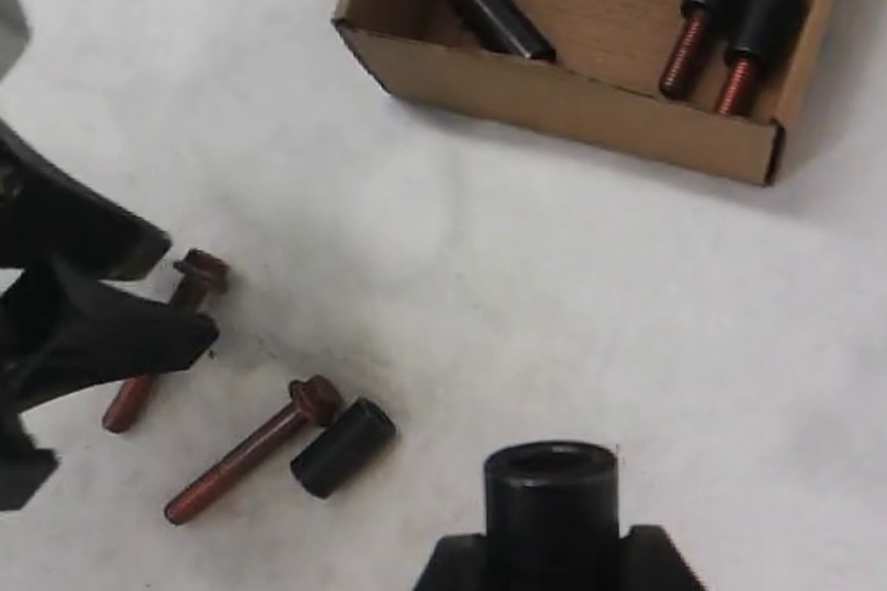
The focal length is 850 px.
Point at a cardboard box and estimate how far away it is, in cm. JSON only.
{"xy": [557, 102], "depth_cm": 29.2}
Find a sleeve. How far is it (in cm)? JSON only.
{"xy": [550, 493], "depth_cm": 10.3}
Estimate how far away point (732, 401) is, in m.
0.296
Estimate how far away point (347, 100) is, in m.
0.348
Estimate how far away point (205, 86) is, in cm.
36.3
